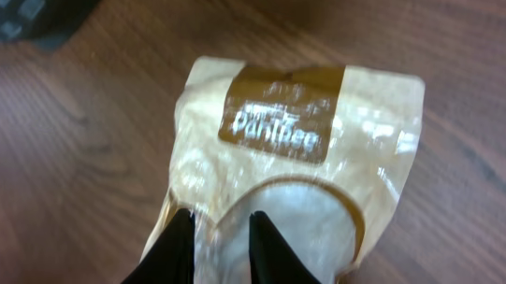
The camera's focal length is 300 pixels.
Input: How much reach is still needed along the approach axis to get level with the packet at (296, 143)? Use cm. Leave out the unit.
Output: 9.1
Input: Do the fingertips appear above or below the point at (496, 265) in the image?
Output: Above.
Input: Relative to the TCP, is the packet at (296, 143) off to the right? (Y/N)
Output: Y.
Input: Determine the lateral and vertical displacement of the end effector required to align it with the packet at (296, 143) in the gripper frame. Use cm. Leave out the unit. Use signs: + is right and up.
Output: (4.0, -2.2)
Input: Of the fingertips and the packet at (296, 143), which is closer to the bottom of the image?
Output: The fingertips.
